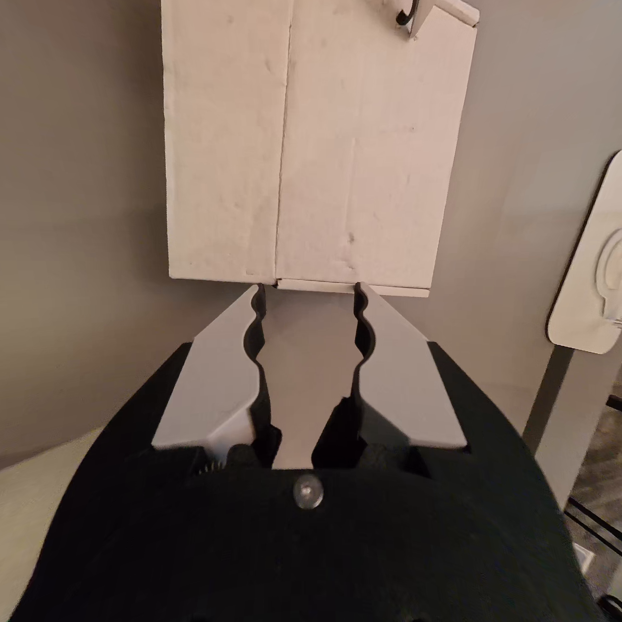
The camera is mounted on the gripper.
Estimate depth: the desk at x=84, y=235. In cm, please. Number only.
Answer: 14.8
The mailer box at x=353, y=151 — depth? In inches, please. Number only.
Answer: 5.3
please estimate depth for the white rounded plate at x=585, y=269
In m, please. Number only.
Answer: 0.308
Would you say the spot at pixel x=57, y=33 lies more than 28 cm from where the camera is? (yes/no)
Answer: no
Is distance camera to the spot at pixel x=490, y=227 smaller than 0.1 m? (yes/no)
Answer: no
